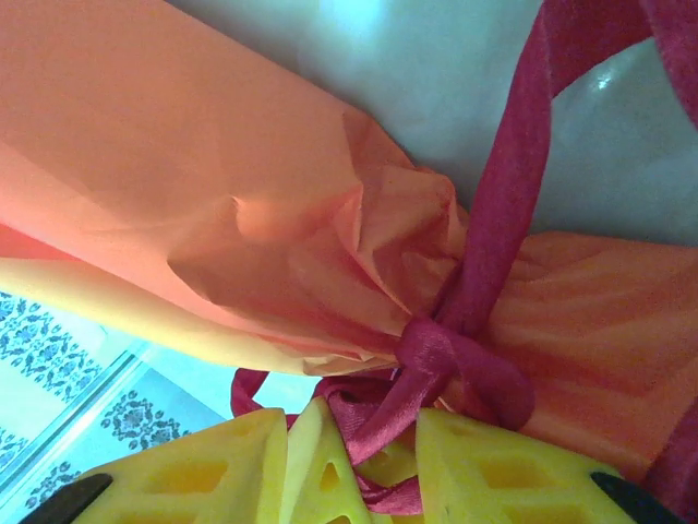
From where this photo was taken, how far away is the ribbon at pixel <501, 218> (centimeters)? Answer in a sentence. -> The estimated depth of the ribbon at pixel <501, 218> from the camera is 8.6 cm.
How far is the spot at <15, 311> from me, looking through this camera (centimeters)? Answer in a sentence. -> The spot at <15, 311> lies at roughly 49.4 cm from the camera.
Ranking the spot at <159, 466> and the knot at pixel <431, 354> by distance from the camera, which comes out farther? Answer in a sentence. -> When the spot at <159, 466> and the knot at pixel <431, 354> are compared by camera distance, the farther is the knot at pixel <431, 354>.
